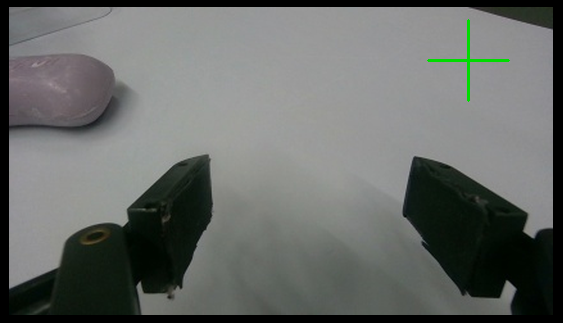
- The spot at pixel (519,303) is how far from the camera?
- Approx. 2.5 inches.
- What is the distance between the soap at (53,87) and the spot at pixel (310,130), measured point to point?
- Approx. 5.5 inches.
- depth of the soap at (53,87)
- Approx. 5.5 inches.
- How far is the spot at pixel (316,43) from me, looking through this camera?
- Approx. 9.6 inches.
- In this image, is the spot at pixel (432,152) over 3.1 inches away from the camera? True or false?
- True.
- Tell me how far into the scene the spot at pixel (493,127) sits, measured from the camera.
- Approx. 7.2 inches.
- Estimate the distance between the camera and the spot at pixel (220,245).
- Approx. 4.8 inches.
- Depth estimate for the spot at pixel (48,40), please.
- Approx. 8.9 inches.
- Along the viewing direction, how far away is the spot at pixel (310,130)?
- Approx. 6.8 inches.
